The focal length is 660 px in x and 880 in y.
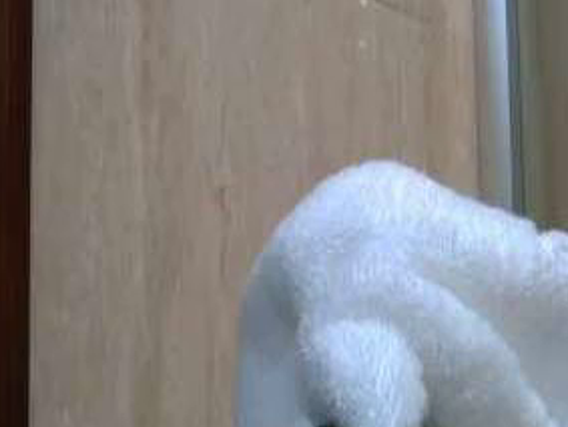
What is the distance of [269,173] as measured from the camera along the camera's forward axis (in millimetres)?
539

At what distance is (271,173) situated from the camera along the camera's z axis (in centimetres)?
54.1

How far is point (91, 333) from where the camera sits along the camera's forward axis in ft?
1.448

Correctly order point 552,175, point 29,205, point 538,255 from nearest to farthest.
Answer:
1. point 538,255
2. point 29,205
3. point 552,175

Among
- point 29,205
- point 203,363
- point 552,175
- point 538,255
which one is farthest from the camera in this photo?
point 552,175

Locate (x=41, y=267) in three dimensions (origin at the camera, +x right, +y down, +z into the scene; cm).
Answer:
(-15.3, 2.6, 42.5)

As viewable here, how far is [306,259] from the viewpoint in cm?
20.0

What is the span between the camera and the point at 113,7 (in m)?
0.466

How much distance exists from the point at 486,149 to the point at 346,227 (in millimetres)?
566

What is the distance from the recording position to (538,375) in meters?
0.198

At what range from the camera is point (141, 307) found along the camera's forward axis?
46.4 cm

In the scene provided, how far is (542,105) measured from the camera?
0.711 metres

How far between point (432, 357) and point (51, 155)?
0.321 metres

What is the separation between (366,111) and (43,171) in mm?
298

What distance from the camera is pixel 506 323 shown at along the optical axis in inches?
7.67

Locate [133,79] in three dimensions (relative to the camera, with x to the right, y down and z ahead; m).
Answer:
(-0.105, -0.071, 0.471)

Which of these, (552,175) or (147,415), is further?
(552,175)

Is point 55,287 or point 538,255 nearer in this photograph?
point 538,255

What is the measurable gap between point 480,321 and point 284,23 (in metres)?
0.400

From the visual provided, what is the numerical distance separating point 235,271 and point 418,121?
24.7cm

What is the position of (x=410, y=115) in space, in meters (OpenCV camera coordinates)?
(0.126, -0.074, 0.651)

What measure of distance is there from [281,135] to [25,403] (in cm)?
25.2

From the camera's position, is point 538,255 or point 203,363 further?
point 203,363
